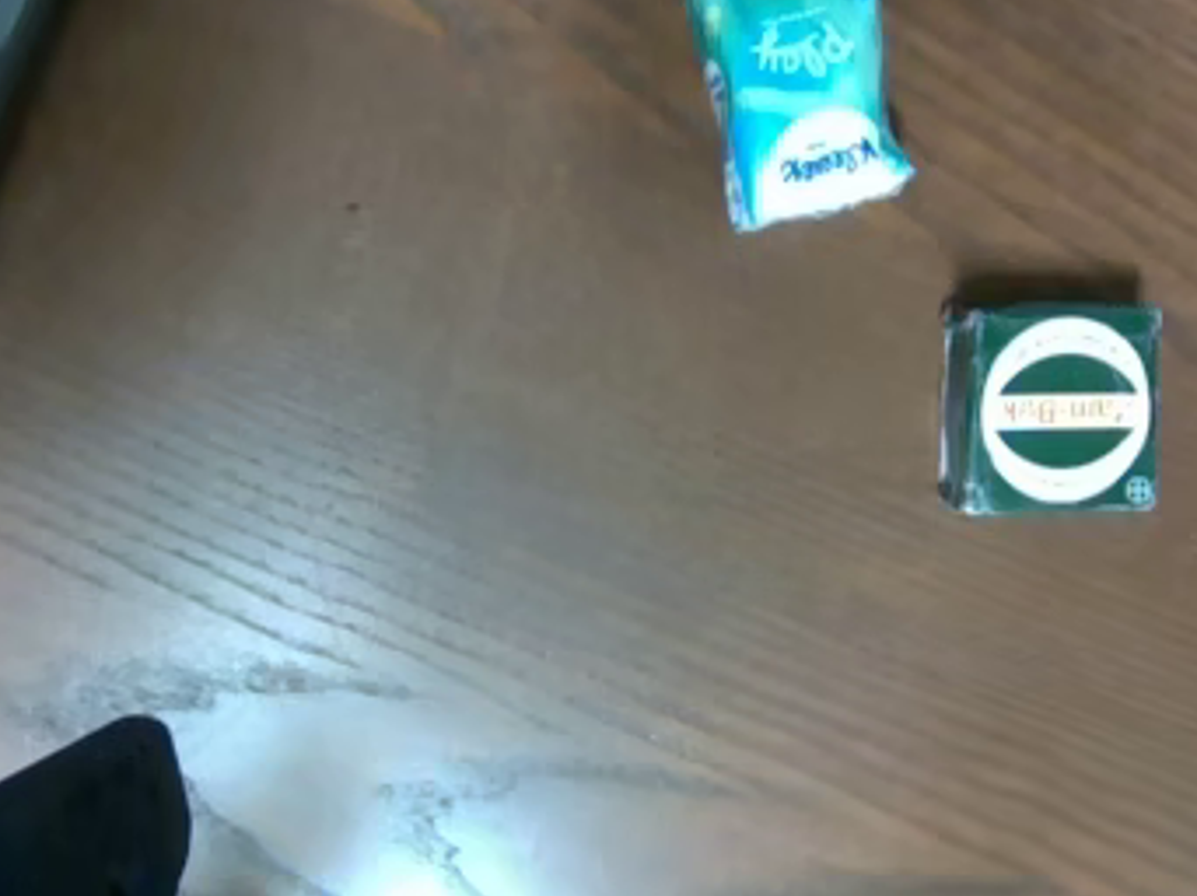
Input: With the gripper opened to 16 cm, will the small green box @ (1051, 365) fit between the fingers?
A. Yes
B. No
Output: A
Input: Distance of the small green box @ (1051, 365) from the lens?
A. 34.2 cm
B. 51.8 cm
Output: A
